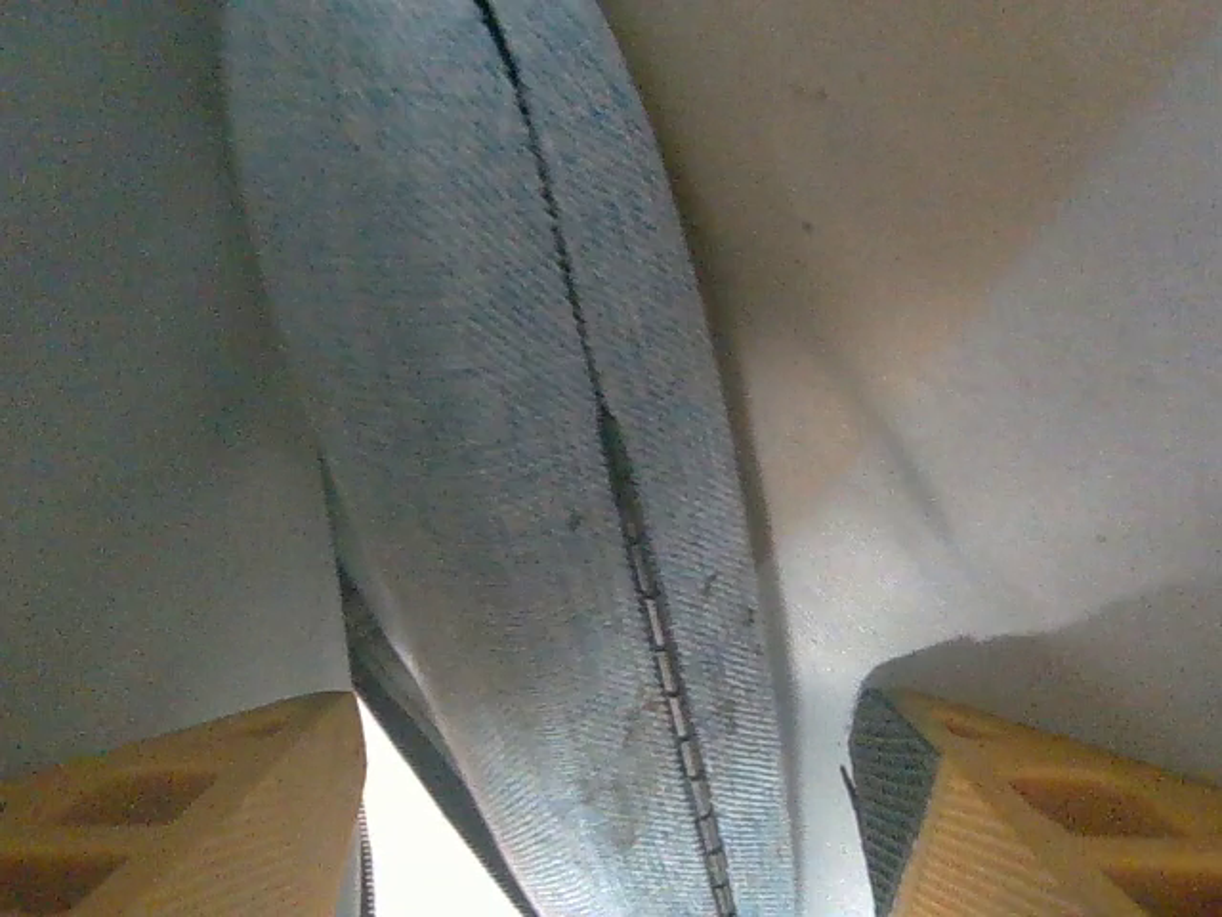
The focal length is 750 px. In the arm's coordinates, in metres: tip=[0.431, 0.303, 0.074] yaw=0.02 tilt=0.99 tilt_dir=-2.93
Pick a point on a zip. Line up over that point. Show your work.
Zip: pixel (615, 461)
Where the gripper would land: (612, 725)
Gap right in the picture ≈ -0.009 m
Gap up in the picture ≈ 0.032 m
Picture right, in the arm's axes = (cos(yaw), sin(yaw)) = (cos(0.02), sin(0.02)) = (1.000, 0.020)
Picture up, in the arm's axes = (-sin(yaw), cos(yaw)) = (-0.020, 1.000)
Move = gap right × picture right + gap up × picture up = -0.009 × (1.000, 0.020) + 0.032 × (-0.020, 1.000) = (-0.010, 0.032) m
New position = tip + move = (0.431, 0.303) + (-0.010, 0.032) = (0.421, 0.335) m
Distance to move = √((-0.010)² + 0.032²) = 0.034 m
Lined up to begin with (within 0.02 m)? 0.034 ≥ 0.02, so no
